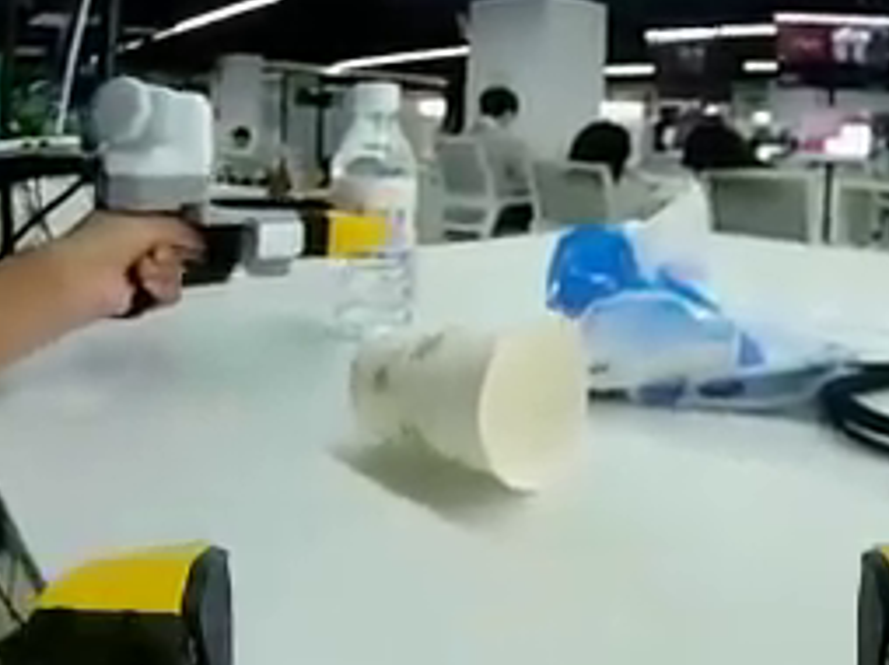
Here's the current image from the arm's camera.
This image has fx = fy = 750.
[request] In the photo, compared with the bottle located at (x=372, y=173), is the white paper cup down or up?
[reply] down
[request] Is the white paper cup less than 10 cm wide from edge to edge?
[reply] yes
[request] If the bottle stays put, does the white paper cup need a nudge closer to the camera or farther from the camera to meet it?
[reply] farther
